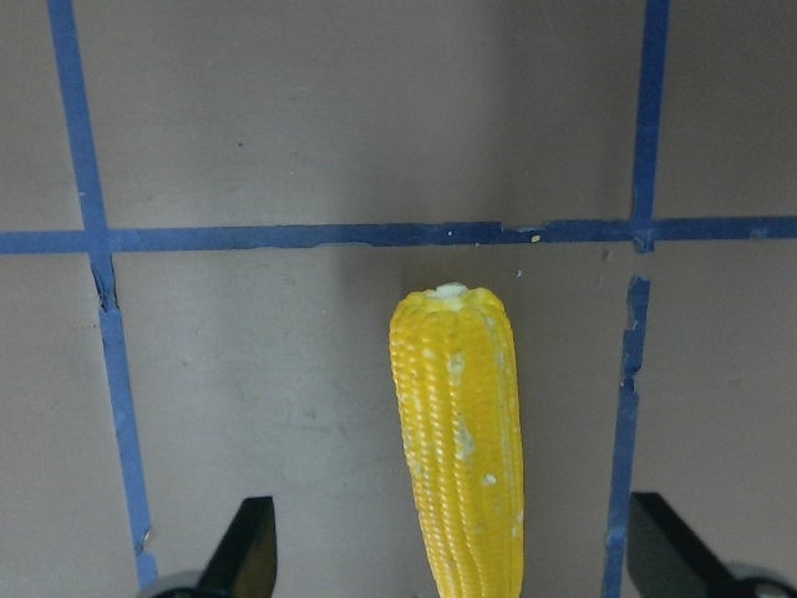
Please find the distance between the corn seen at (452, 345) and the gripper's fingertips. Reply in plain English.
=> The gap from the gripper tips to the corn seen at (452, 345) is around 2.9 in.
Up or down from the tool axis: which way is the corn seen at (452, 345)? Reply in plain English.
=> For pointing at the corn seen at (452, 345), the required vertical shift in the gripper's frame is up.
